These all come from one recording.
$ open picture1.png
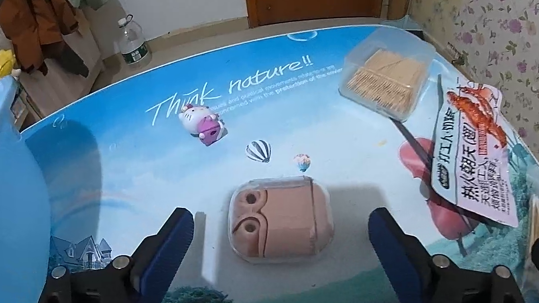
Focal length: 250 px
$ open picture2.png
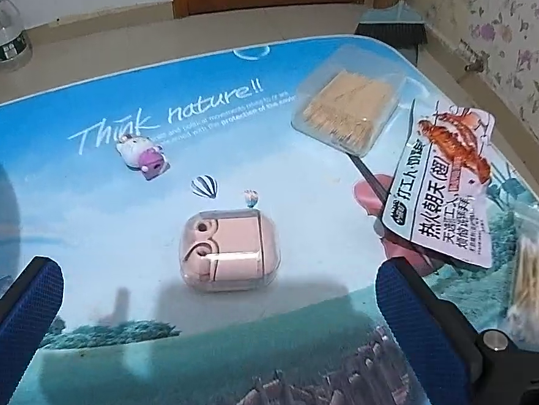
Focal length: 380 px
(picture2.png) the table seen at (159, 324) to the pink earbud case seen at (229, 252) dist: 53 millimetres
